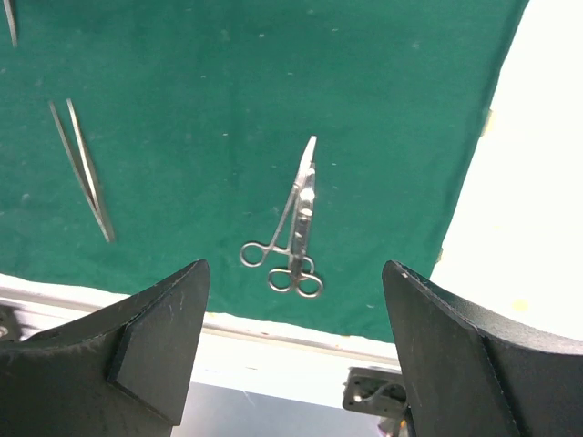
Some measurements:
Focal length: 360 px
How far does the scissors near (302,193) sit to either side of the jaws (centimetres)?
0.4 cm to the right.
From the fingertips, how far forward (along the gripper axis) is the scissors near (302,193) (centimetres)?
About 12.7 cm.
